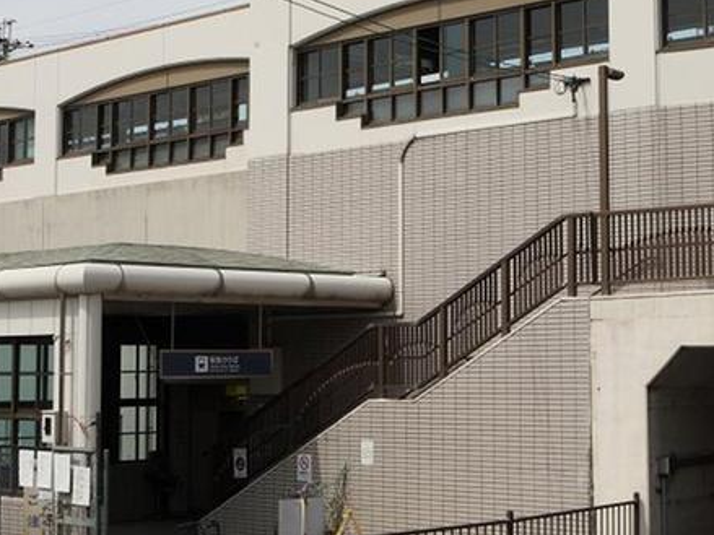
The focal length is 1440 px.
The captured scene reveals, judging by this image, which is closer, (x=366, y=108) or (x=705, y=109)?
(x=705, y=109)

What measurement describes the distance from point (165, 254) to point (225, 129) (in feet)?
21.2

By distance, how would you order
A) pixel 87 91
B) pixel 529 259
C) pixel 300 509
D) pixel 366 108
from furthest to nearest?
pixel 87 91 > pixel 366 108 > pixel 529 259 > pixel 300 509

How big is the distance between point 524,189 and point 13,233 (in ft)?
51.7

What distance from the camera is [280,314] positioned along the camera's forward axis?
27.5 m

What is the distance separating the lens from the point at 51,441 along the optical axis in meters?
21.4

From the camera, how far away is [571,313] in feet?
63.6

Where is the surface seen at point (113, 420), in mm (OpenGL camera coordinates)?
(-4641, -2918, -28654)

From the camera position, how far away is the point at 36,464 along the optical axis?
763 inches

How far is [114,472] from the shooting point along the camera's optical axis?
28267mm

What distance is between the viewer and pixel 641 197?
23.0 meters

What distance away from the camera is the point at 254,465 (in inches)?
956

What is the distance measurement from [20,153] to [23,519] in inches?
653

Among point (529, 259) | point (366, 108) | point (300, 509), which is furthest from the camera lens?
point (366, 108)

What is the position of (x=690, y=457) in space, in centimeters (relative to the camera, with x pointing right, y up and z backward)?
(422, -242, -1812)

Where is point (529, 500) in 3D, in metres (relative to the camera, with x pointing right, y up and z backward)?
(2.31, -3.11, -19.38)

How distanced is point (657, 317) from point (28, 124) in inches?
862

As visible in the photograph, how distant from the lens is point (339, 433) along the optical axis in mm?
22203

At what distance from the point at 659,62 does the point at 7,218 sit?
18602 millimetres

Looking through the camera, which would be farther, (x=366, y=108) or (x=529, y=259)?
(x=366, y=108)

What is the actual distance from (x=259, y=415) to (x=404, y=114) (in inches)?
242

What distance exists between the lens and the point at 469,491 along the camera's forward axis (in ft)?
66.5
